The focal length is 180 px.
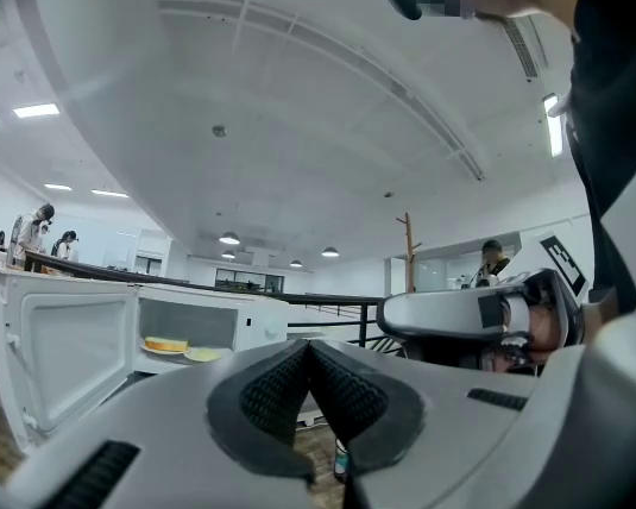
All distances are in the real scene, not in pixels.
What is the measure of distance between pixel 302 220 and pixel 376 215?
208.3cm

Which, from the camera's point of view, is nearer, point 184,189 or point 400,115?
point 400,115

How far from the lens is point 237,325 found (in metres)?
0.465

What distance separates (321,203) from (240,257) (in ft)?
12.489

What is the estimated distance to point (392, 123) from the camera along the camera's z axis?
2.352 meters

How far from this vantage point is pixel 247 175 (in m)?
3.407

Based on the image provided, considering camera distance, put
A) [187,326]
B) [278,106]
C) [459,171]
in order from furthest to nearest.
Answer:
[459,171] > [278,106] > [187,326]

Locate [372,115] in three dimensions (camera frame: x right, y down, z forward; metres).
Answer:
(0.848, -2.081, 2.278)

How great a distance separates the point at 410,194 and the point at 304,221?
2.920 metres

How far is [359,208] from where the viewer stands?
460.7cm

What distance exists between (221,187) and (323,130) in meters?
2.560

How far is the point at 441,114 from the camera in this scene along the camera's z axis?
186.1 centimetres

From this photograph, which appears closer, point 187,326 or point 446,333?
point 446,333

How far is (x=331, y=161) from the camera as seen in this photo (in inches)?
125.84

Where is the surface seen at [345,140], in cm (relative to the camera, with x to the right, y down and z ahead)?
(48.4, -193.4, 276.6)

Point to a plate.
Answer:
(145, 347)

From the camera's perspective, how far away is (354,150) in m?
2.947

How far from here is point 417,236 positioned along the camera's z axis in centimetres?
416.2
